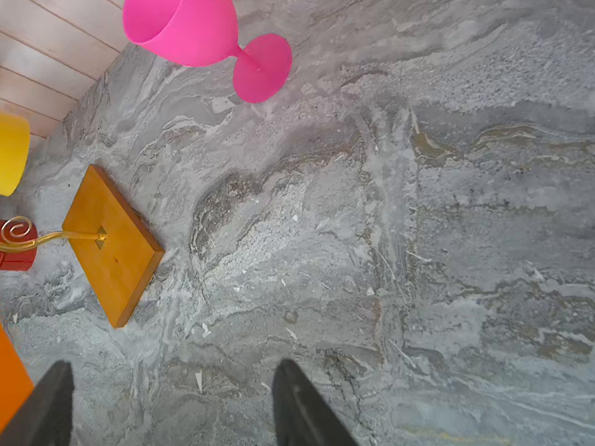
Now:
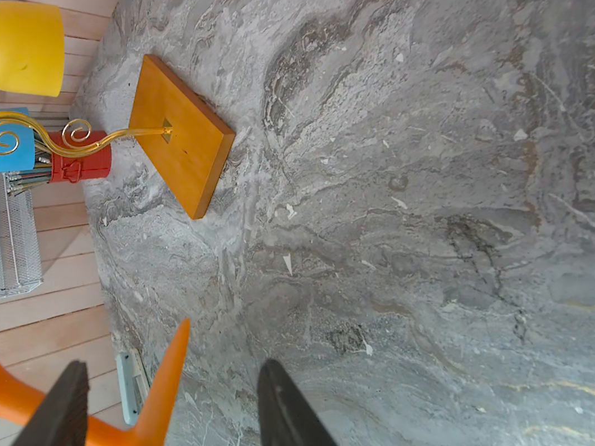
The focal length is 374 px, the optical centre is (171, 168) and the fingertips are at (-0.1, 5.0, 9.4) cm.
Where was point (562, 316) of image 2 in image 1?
[399, 439]
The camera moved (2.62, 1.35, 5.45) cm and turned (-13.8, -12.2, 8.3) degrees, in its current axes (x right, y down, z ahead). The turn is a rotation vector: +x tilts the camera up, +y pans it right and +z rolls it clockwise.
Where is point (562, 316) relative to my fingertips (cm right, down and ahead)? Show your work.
In image 1: (399, 439)
Lens distortion: small
With the camera's turn undone = (399, 439) rotated by (13.8, 12.2, -8.3) degrees = (518, 312)
Disparity in x = 518 - 562 = -44 px
Pixels from centre = 518 - 171 = 347 px
Depth = (focal length * move right - pixels from centre * move ahead) / disparity = (374 * 2.62 - 347 * 5.45) / (-44) = (979.88 - 1891.15) / (-44) = -911.27 / (-44) = 20.7 cm
Right of the camera: about 21.8 cm
Down from the camera: about 7.7 cm
From the fingertips = (right, down, depth) - fingertips = (21.8, 7.7, 20.7) - (-0.1, 5.0, 9.4) = (21.9, 2.7, 11.3) cm
Is that point where the fingertips would close? no
